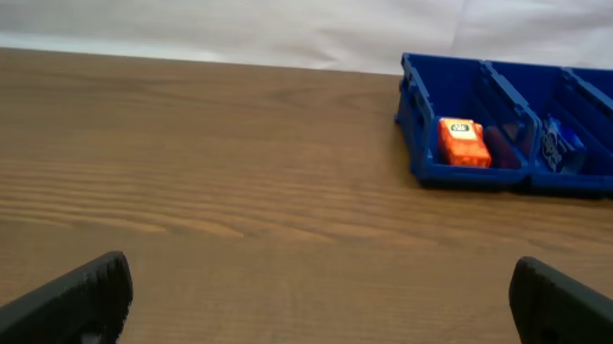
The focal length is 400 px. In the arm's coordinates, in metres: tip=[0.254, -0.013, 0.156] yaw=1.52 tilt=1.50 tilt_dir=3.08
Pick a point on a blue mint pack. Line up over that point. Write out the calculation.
Blue mint pack: at (562, 150)
Spot straight below the gripper: below the picture
Gap right in the picture ≈ 0.244 m
Gap up in the picture ≈ 0.282 m
Picture right, in the arm's axes = (cos(yaw), sin(yaw)) = (cos(1.52), sin(1.52)) = (0.051, 0.999)
Picture up, in the arm's axes = (-sin(yaw), cos(yaw)) = (-0.999, 0.051)
Move = gap right · picture right + gap up · picture up = 0.244 · (0.051, 0.999) + 0.282 · (-0.999, 0.051) = (-0.269, 0.258) m
New position = tip + move = (0.254, -0.013) + (-0.269, 0.258) = (-0.015, 0.245) m
Distance to move = √((-0.269)² + 0.258²) = 0.373 m
Lined up before the move (within 0.02 m)? 0.373 ≥ 0.02, so no
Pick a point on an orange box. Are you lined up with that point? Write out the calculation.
Orange box: at (462, 146)
Spot straight below the gripper: below the picture
Gap right in the picture ≈ 0.136 m
Gap up in the picture ≈ 0.260 m
Picture right, in the arm's axes = (cos(yaw), sin(yaw)) = (cos(1.52), sin(1.52)) = (0.051, 0.999)
Picture up, in the arm's axes = (-sin(yaw), cos(yaw)) = (-0.999, 0.051)
Move = gap right · picture right + gap up · picture up = 0.136 · (0.051, 0.999) + 0.260 · (-0.999, 0.051) = (-0.253, 0.149) m
New position = tip + move = (0.254, -0.013) + (-0.253, 0.149) = (0.001, 0.136) m
Distance to move = √((-0.253)² + 0.149²) = 0.294 m
Lined up (within 0.02 m)? 0.294 ≥ 0.02, so no
